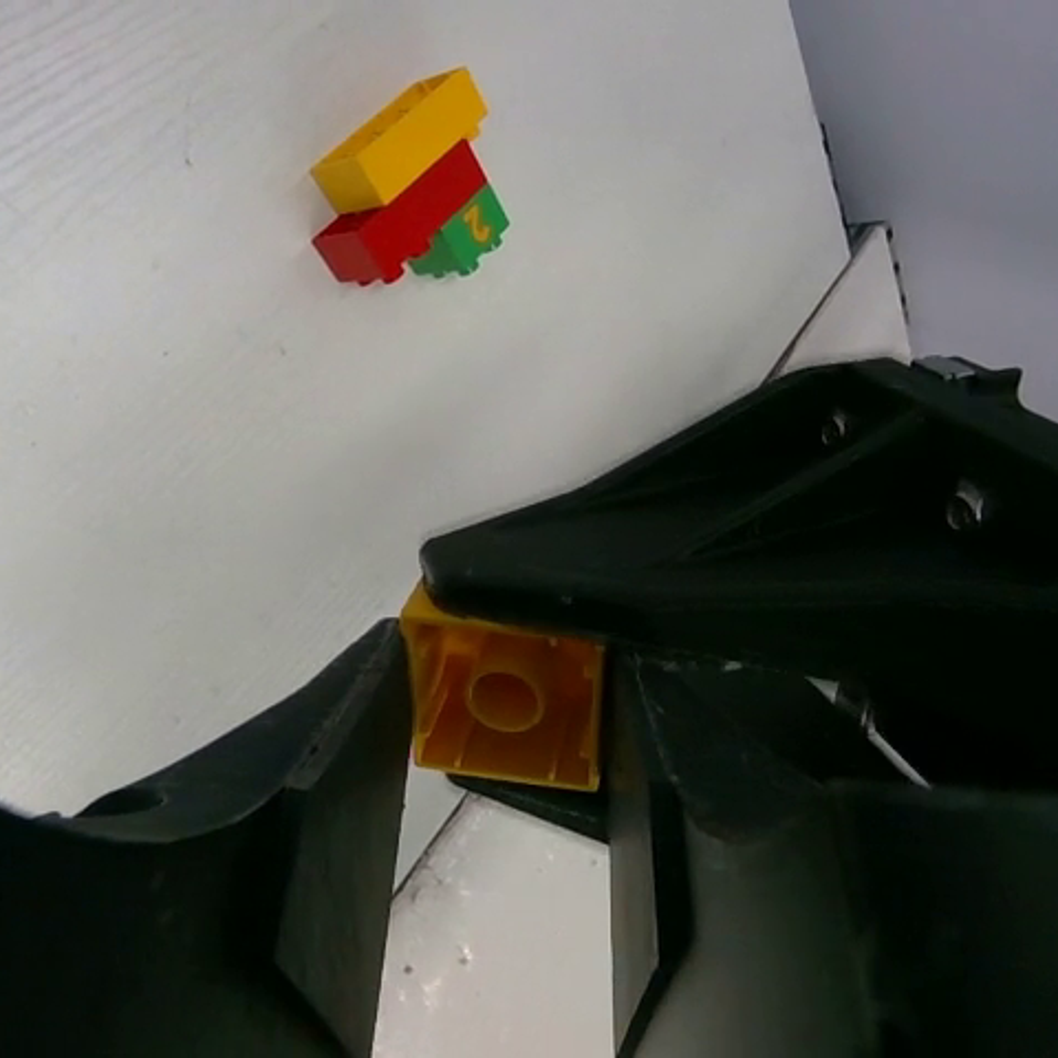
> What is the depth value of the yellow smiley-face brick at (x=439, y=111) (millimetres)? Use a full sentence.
From the viewpoint of this photo, the yellow smiley-face brick at (x=439, y=111) is 309 millimetres away.
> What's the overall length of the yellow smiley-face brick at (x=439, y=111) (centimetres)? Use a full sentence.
The span of the yellow smiley-face brick at (x=439, y=111) along its longest direction is 6.9 centimetres.
